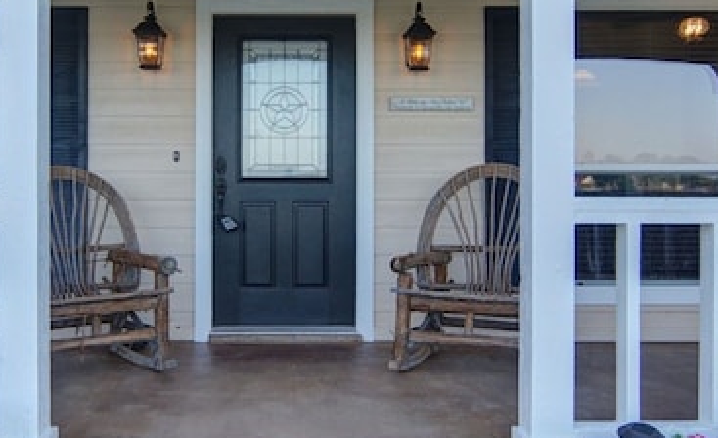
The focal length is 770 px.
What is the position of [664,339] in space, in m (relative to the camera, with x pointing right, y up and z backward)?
(1.65, -0.66, -4.44)

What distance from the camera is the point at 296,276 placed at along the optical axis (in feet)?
14.0

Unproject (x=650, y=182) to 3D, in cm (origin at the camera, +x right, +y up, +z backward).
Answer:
(158, 20, -443)

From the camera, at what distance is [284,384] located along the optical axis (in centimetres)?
331

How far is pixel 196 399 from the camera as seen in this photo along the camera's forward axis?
10.0 ft

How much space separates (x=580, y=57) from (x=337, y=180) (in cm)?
150

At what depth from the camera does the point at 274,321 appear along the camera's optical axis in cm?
428

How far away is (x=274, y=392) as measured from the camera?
10.5 ft

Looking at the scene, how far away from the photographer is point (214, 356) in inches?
149

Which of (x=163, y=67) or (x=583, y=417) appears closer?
(x=583, y=417)

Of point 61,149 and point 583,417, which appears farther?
point 61,149

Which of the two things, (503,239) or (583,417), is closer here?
(583,417)

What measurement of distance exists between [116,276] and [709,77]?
11.1 ft

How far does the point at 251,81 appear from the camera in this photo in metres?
4.24

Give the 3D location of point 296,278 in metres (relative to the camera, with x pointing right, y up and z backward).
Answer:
(-0.35, -0.33, -4.28)

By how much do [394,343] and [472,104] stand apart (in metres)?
1.39

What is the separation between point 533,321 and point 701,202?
644 mm

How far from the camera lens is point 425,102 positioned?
4256 mm

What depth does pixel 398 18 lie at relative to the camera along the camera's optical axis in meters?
4.24

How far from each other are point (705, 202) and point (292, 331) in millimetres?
2294

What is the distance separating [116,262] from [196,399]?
1100 mm
